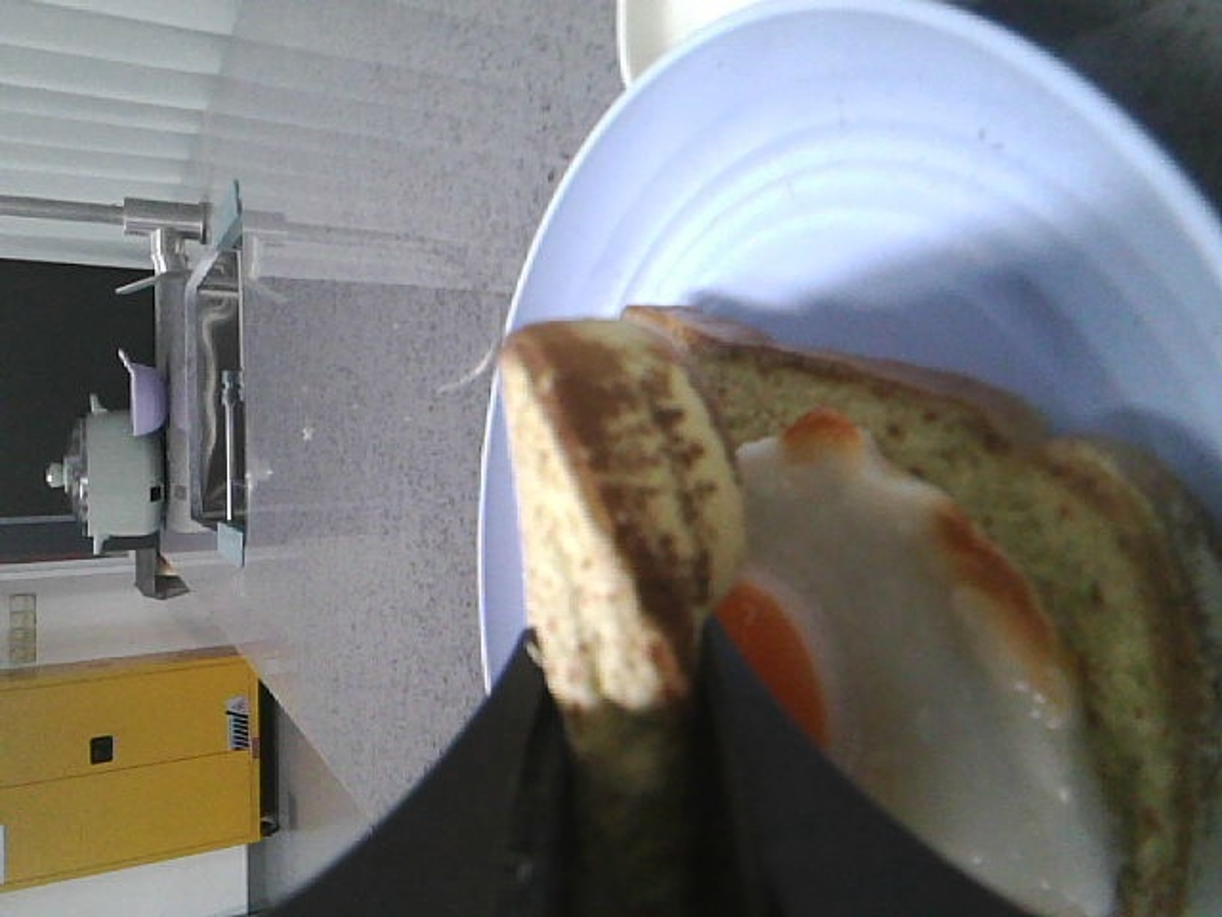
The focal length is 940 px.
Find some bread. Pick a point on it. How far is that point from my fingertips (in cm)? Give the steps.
Where the fingertips would meet: pixel (629, 694), depth ≈ 11.7 cm
Bread: pixel (631, 501), depth ≈ 9.4 cm
Forward = object depth − fingertip depth = 9.4 − 11.7 = -2.3 cm
Right of the fingertips ≈ 0.0 cm
Down from the fingertips ≈ -2.5 cm
Distance = √(forward² + right² + down²) = √((-2.3)² + 0.0² + (-2.5)²) = 3.4 cm
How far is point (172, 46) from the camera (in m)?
0.95
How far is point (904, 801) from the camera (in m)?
0.12
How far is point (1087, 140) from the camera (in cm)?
12.5
